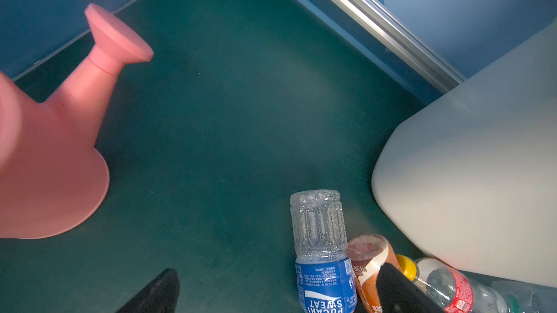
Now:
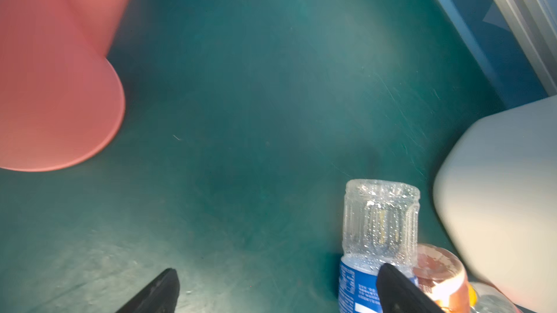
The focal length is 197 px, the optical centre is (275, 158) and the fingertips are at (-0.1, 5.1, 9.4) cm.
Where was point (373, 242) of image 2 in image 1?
[308, 239]
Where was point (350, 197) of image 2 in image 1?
[292, 208]
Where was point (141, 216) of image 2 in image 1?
[128, 256]
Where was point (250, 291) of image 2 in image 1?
[223, 301]
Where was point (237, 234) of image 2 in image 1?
[206, 256]
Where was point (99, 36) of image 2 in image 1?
[88, 139]
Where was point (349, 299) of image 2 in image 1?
[301, 289]
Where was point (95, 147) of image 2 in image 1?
[90, 211]
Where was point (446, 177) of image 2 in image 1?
[379, 174]
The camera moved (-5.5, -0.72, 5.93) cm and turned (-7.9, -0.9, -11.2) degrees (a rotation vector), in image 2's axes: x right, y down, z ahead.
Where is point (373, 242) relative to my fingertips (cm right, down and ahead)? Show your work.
Match in image 1: (308, 239)
Lens distortion: small
Without the rotation = (308, 239) rotated by (7.9, 0.9, 11.2) degrees = (296, 214)
Parallax in x = 296 - 373 = -77 px
Pixels from centre = 296 - 275 = 21 px
Depth = (focal length * move right - pixels from centre * move ahead) / parallax = (197 * (-5.5) - 21 * 5.93) / (-77) = (-1083.5 - 124.53) / (-77) = -1208.03 / (-77) = 15.7 cm
Right of the camera ~ 7.7 cm
Down from the camera ~ 6.3 cm
Offset = (right, down, depth) - fingertips = (7.7, 6.3, 15.7) - (-0.1, 5.1, 9.4) = (7.8, 1.2, 6.3) cm
Between the fingers? no
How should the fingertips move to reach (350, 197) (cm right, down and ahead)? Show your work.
Match in image 1: (292, 208)
Lens distortion: small
Without the rotation = (292, 208) rotated by (7.9, 0.9, 11.2) degrees = (287, 183)
Parallax in x = 287 - 350 = -63 px
Pixels from centre = 287 - 275 = 12 px
Depth = (focal length * move right - pixels from centre * move ahead) / parallax = (197 * (-5.5) - 12 * 5.93) / (-63) = (-1083.5 - 71.16) / (-63) = -1154.66 / (-63) = 18.3 cm
Right of the camera ~ 7.0 cm
Down from the camera ~ 3.4 cm
Offset = (right, down, depth) - fingertips = (7.0, 3.4, 18.3) - (-0.1, 5.1, 9.4) = (7.1, -1.7, 8.9) cm
Between the fingers? no
